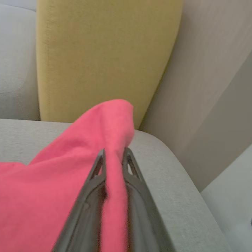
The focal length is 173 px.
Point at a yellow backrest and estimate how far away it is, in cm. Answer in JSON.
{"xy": [106, 52], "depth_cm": 36.1}
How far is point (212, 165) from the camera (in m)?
0.508
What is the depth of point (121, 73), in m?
0.401
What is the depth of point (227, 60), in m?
0.305
